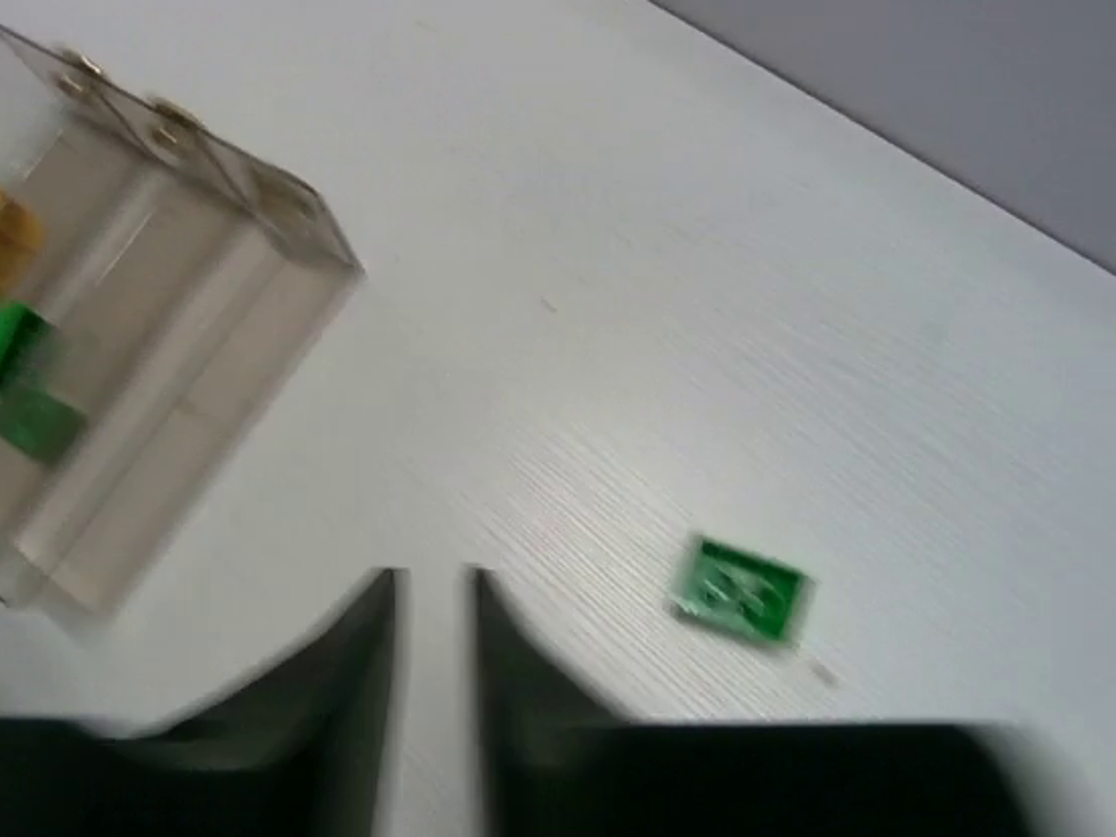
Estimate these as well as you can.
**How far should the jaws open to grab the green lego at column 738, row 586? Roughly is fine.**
4 cm

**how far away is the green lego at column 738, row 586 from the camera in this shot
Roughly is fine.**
33 cm

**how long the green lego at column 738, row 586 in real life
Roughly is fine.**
5 cm

